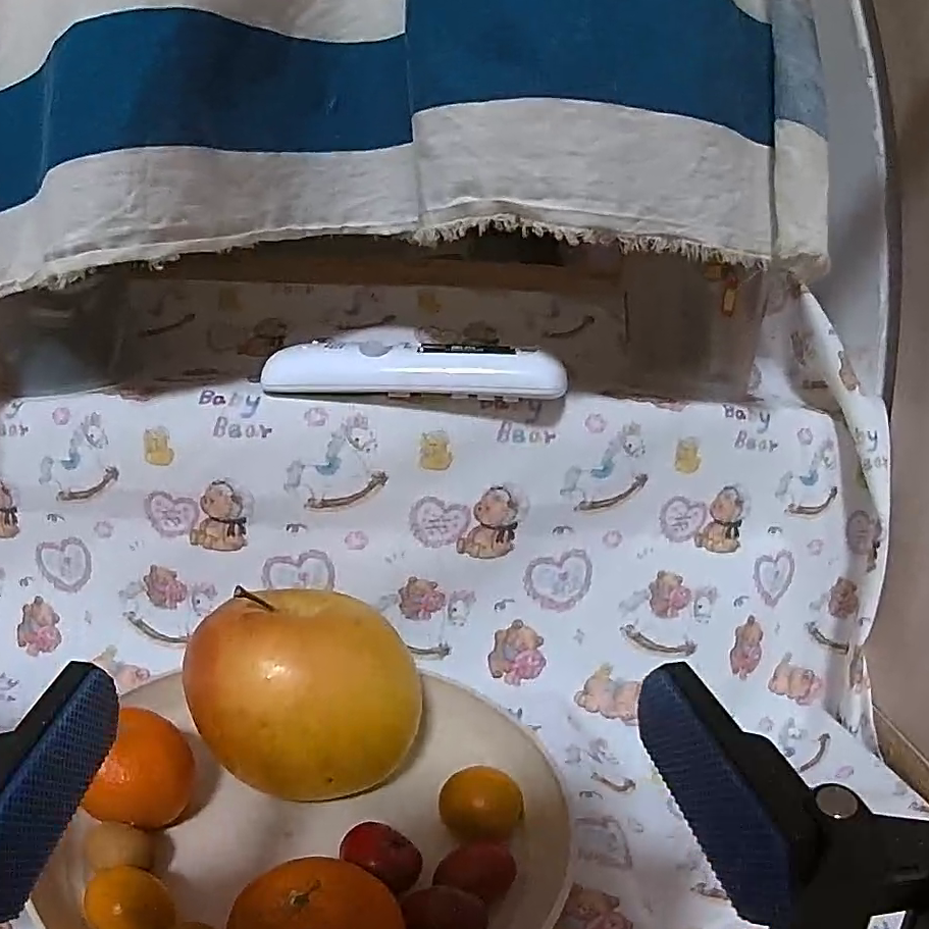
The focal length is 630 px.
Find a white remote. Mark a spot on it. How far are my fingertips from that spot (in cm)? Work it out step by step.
Where the fingertips would meet: at (385, 656), depth: about 12.9 cm
White remote: at (413, 372), depth: about 27.5 cm
Forward = object depth - fingertip depth = 27.5 - 12.9 = 14.6 cm
Right of the fingertips: about 1.4 cm
Down from the fingertips: about -8.6 cm
Straight-line distance = sqrt(forward^2 + right^2 + down^2) = sqrt(14.6^2 + 1.4^2 + (-8.6)^2) = 17.0 cm
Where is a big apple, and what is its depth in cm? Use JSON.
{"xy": [302, 694], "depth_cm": 19.9}
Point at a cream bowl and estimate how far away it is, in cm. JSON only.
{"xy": [539, 827], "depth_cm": 19.1}
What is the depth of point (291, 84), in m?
0.266
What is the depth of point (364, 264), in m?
0.416
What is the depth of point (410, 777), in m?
0.234
